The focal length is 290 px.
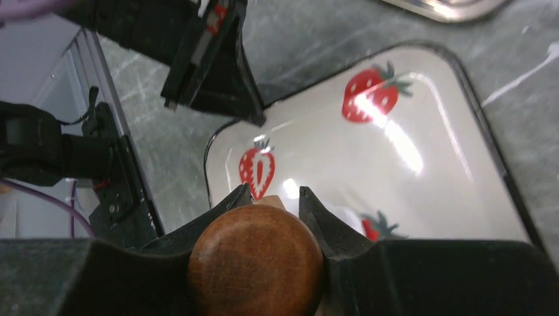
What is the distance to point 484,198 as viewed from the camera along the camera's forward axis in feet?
0.673

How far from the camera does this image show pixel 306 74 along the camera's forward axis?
0.298 metres

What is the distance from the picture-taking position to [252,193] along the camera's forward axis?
0.307m

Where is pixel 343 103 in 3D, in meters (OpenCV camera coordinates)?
(0.056, -0.051, 0.270)

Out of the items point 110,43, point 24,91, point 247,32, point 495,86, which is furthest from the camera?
point 24,91

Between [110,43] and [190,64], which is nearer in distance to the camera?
[190,64]

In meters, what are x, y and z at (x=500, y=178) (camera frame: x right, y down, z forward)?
(0.150, 0.015, 0.197)

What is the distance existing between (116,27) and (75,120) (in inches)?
16.02

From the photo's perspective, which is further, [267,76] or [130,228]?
[130,228]

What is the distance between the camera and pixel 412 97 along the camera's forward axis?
240mm

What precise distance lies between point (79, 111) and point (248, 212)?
0.573 meters

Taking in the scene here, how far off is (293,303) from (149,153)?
1.277 ft

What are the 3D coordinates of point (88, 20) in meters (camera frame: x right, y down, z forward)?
(-0.137, -0.095, 0.198)

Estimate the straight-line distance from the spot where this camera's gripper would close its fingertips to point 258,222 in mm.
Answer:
72

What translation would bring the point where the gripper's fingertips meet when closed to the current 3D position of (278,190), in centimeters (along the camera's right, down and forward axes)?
(-0.1, 1.6, 14.4)

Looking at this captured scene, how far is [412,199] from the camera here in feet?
0.759

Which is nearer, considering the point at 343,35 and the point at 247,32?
the point at 343,35

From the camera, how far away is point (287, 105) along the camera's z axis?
291mm

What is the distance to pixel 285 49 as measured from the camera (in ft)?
1.034

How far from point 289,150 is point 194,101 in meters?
0.102

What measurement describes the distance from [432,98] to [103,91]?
0.499 m

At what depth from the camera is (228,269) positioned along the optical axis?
71 millimetres

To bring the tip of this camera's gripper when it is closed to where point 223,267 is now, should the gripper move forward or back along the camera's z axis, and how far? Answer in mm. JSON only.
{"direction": "back", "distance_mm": 79}

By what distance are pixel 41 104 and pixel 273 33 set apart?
0.564 m

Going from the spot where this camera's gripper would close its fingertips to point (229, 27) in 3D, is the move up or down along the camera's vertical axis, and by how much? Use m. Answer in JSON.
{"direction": "up", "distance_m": 0.115}

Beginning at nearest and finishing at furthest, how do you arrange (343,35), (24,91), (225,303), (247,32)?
(225,303), (343,35), (247,32), (24,91)

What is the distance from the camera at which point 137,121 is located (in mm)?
430
